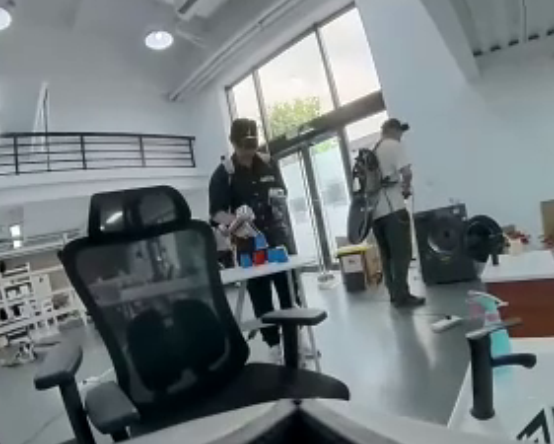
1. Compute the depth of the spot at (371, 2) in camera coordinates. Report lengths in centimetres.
392.5 centimetres
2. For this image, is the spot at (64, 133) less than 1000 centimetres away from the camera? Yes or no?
yes
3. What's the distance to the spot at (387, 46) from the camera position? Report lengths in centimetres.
389.4 centimetres
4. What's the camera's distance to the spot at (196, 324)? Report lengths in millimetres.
952 millimetres
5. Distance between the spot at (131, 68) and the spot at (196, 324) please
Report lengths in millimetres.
6722 millimetres
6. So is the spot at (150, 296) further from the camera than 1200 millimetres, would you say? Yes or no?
no
